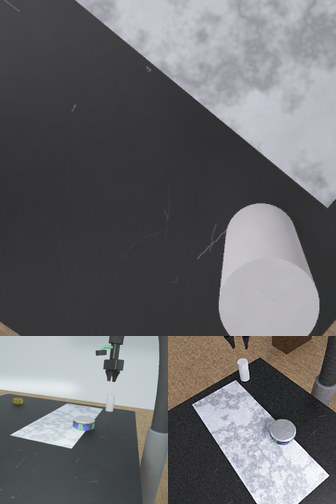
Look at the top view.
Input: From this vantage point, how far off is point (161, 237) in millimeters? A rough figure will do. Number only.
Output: 291
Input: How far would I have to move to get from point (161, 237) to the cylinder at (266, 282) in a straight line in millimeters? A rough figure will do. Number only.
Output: 106
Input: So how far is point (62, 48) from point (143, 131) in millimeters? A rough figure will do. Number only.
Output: 64
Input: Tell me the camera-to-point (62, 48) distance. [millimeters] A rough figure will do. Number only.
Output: 280
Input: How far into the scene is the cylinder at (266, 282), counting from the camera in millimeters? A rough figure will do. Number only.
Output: 195
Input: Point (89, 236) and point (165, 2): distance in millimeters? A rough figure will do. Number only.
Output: 142
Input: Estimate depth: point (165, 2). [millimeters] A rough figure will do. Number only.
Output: 267
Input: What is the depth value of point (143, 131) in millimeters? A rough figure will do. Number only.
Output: 282
